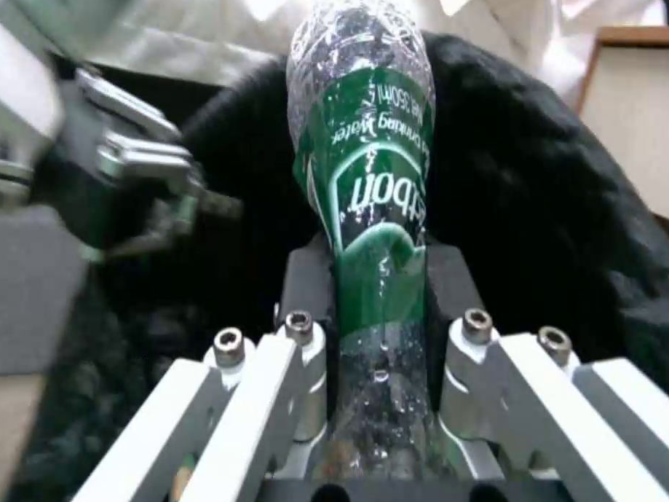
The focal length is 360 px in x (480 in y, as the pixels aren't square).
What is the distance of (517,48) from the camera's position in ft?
1.589

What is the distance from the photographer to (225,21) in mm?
391

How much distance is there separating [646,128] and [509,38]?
204 mm

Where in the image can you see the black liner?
(545,212)

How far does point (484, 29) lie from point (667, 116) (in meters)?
0.244

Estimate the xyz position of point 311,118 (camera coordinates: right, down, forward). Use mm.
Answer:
(-7, -32, 113)

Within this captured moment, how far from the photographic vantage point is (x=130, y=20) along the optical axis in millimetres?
366

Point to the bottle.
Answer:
(363, 197)

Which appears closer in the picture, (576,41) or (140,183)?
(140,183)

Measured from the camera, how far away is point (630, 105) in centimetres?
48.7

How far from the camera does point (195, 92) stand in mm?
433

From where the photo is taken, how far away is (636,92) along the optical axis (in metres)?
0.479

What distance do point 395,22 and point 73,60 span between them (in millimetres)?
409

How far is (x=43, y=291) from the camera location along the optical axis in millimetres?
438

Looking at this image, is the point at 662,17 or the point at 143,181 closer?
the point at 143,181

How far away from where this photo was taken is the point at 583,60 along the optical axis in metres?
0.609

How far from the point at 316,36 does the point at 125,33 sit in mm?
353

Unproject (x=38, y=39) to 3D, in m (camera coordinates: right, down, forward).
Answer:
(-0.295, -0.158, 0.352)

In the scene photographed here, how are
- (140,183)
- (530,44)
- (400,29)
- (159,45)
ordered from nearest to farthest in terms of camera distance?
1. (400,29)
2. (140,183)
3. (159,45)
4. (530,44)
